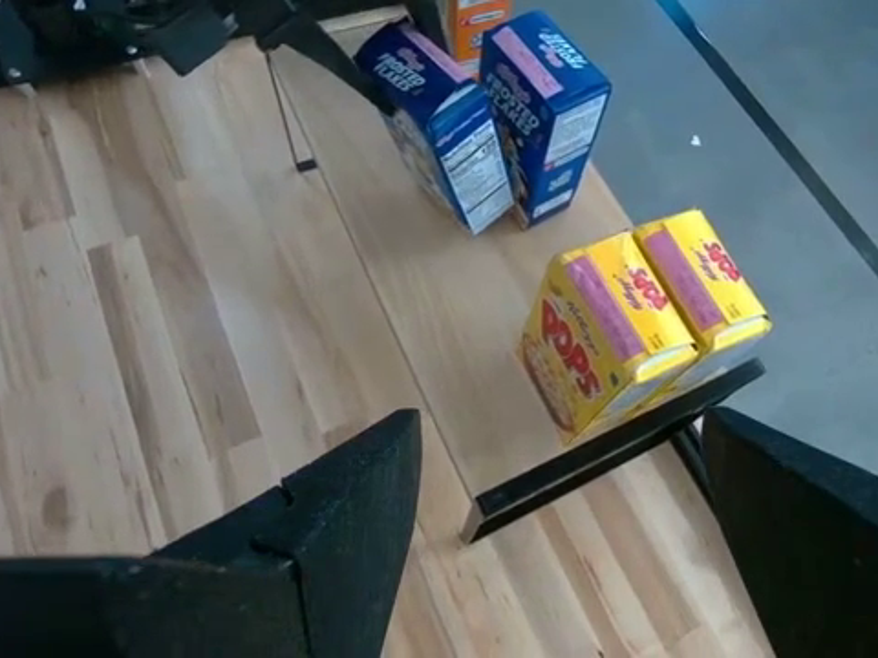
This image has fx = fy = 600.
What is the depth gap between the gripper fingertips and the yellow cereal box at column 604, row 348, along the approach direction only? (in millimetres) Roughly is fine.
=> 164
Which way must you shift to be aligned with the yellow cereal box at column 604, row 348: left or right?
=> right
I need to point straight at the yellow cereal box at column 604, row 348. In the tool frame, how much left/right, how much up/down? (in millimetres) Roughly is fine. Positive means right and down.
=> (32, 51)
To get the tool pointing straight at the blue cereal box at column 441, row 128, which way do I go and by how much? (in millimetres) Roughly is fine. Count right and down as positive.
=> (-48, -45)
